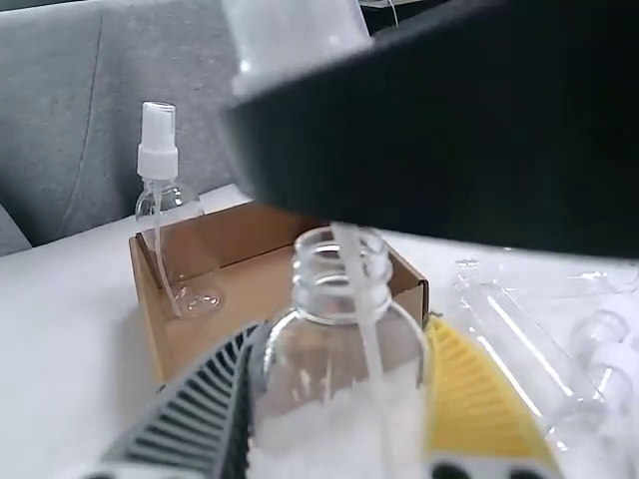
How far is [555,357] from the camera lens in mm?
256

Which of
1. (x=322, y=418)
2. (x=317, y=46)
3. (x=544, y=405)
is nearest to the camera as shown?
(x=317, y=46)

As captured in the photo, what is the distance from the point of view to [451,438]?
0.263ft

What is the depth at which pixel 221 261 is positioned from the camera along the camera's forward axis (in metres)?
0.366

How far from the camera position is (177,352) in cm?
29.0

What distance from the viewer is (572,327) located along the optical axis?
10.73 inches

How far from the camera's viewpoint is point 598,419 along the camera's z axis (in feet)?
0.734

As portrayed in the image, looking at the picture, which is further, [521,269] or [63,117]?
[63,117]

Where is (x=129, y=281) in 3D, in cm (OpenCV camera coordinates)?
(-15.4, 3.5, 36.5)

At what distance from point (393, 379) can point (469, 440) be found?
2.0 cm

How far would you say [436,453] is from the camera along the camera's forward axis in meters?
0.077

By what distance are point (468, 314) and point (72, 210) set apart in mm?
395

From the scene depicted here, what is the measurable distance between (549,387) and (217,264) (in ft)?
0.810

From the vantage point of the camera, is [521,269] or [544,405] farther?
[521,269]

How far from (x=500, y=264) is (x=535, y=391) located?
0.362 feet

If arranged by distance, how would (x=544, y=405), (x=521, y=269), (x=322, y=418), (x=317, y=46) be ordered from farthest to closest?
1. (x=521, y=269)
2. (x=544, y=405)
3. (x=322, y=418)
4. (x=317, y=46)

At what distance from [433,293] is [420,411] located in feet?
0.729

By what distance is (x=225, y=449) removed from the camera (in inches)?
3.12

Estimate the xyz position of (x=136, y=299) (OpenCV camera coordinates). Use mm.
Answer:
(-140, 46, 344)

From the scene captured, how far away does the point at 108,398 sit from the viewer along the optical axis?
0.874 ft

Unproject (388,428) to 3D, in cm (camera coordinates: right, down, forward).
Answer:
(1.4, 3.9, 9.3)

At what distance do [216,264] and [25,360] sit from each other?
0.467ft

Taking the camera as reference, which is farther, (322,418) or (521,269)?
(521,269)
